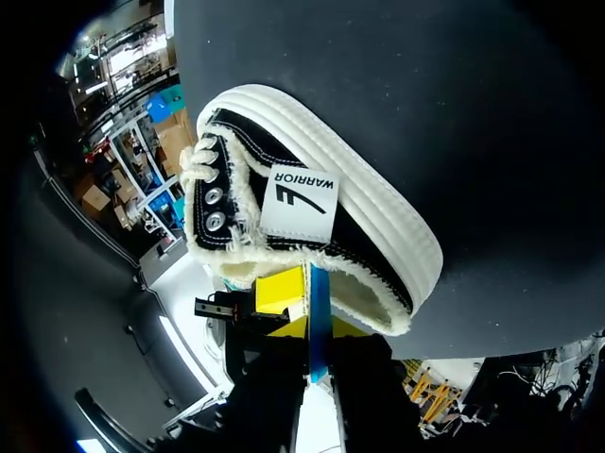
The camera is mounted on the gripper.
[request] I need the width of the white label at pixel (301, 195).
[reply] 3.5 cm
